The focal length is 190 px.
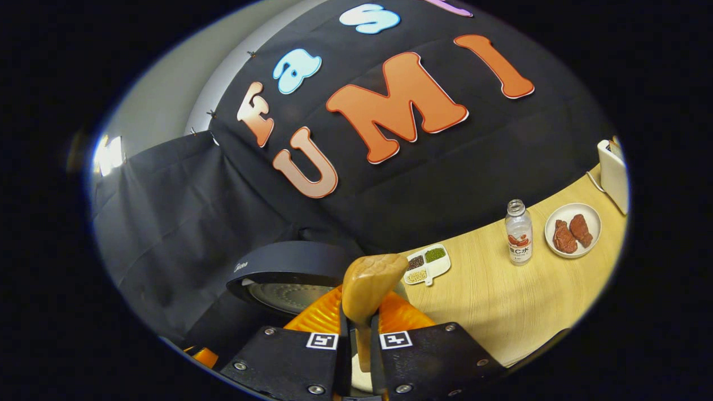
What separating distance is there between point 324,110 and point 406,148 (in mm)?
310

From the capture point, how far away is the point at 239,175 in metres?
0.830

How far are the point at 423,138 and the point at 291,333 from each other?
554mm

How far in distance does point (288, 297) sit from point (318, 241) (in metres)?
0.599

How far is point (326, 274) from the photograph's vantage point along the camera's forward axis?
0.133m

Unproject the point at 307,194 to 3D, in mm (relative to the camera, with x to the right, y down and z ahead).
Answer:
(-209, -29, 762)

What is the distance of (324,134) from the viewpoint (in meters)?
0.591

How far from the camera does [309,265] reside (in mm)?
137

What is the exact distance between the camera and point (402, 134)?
0.498m

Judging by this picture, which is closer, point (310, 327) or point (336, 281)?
point (310, 327)

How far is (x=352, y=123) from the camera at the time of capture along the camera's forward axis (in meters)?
0.535

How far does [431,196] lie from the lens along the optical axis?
563 mm

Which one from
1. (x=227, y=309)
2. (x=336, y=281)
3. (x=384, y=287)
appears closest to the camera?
(x=384, y=287)

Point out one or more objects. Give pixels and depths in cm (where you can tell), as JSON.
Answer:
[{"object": "table", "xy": [502, 301]}, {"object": "wooden spoon", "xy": [371, 287], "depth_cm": 8.5}, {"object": "clear bottle", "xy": [519, 233]}, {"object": "white plate", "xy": [572, 229]}]

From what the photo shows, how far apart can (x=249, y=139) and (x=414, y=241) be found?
0.926m

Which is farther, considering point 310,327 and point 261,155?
point 261,155

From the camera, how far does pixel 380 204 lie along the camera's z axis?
0.652 metres

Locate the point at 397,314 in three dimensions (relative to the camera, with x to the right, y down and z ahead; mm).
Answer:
(25, 78, 87)
